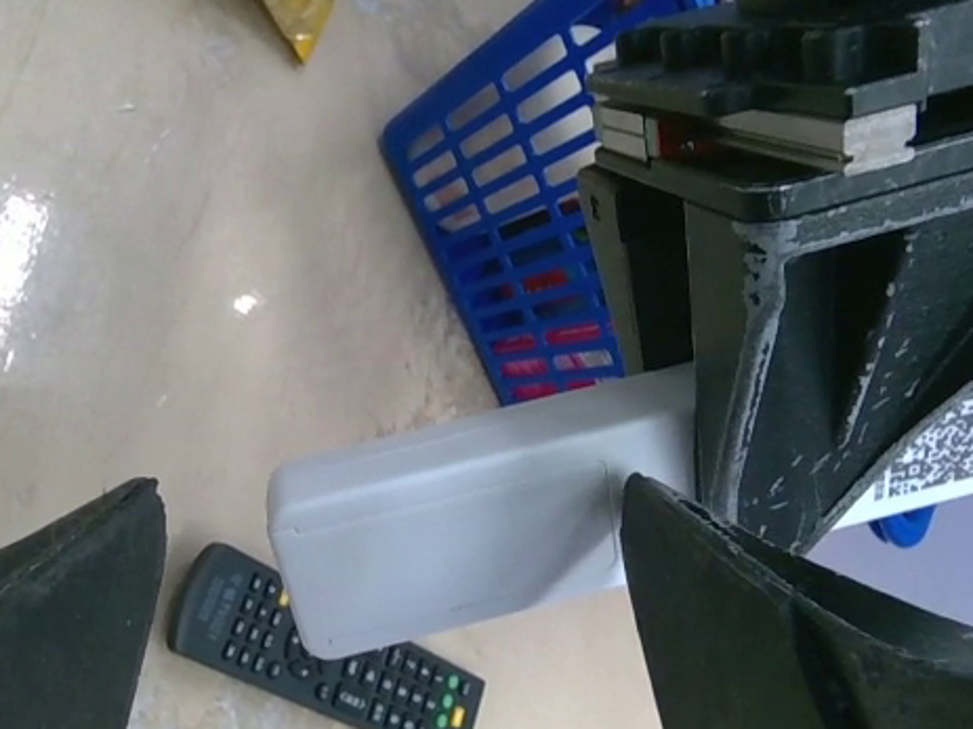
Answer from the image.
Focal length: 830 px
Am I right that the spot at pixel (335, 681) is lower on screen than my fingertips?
Yes.
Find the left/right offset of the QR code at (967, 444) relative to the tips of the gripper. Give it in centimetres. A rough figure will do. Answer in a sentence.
For the fingers to line up with the QR code at (967, 444), the hand should shift 11cm right.
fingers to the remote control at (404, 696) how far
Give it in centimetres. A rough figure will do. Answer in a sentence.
The remote control at (404, 696) is located 28cm from the end effector's fingertips.
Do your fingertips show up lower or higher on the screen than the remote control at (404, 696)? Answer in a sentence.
In the image, the fingertips appear higher than the remote control at (404, 696).
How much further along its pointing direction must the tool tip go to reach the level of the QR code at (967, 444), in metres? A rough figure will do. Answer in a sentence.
Projected onto the approach axis, the distance from the fingertips to the QR code at (967, 444) comes to 0.01m.
